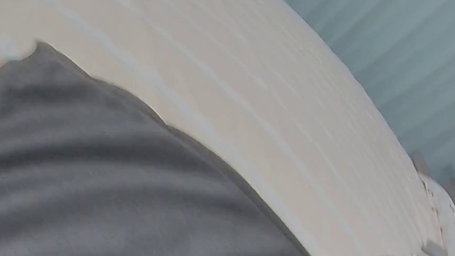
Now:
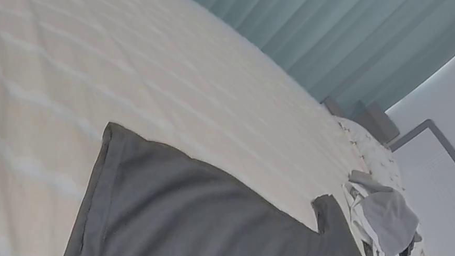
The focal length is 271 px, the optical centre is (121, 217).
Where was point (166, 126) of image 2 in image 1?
[150, 75]
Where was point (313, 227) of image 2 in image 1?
out of view
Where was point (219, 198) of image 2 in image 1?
[197, 202]
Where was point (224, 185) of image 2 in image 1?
[215, 185]
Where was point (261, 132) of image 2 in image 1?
[320, 144]
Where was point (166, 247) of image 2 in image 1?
[2, 243]
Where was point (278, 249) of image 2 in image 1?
out of view
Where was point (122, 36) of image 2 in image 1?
out of view
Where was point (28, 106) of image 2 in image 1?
out of view
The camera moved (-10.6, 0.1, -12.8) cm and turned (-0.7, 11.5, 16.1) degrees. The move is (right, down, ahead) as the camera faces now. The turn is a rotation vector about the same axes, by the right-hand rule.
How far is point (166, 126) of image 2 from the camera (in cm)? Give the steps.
In image 1: (150, 75)
Lens distortion: too large to triangulate
Depth ≈ 32.6 cm
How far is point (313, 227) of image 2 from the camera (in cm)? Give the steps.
In image 1: out of view, so can't triangulate
Depth ≈ 40.4 cm
